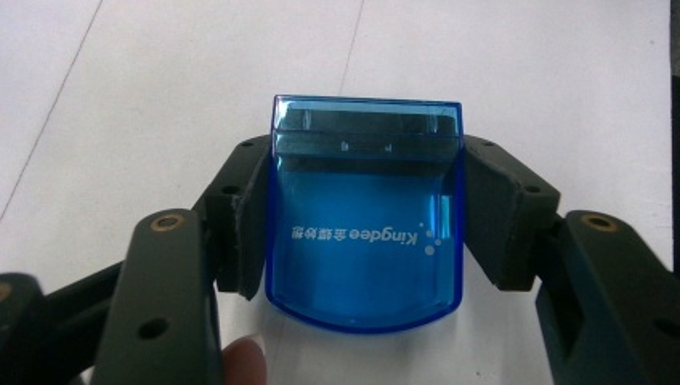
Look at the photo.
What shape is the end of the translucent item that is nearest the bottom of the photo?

Gently curved outward

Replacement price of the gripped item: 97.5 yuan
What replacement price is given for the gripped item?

97.5 yuan

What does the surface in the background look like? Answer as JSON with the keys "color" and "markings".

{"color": "white", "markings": "thin dark lines"}

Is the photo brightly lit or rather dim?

Rather dim

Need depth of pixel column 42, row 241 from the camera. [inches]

4.2

